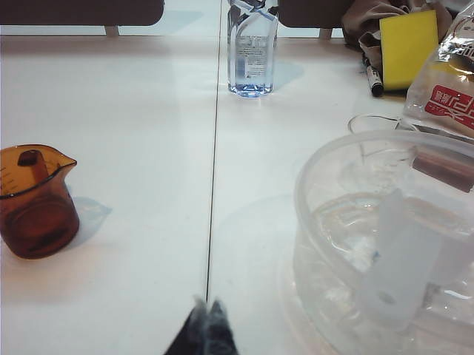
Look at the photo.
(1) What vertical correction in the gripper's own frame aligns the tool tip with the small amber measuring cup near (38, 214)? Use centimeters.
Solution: 5.6 down
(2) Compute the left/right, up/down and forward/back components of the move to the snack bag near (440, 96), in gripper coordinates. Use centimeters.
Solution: 20.4 right, 2.8 down, 27.5 forward
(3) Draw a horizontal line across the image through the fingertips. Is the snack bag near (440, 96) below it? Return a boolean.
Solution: false
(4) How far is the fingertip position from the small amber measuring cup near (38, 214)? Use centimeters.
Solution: 17.7
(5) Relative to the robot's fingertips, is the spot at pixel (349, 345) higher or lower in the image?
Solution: lower
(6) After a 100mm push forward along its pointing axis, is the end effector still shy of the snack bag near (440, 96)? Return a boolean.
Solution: true
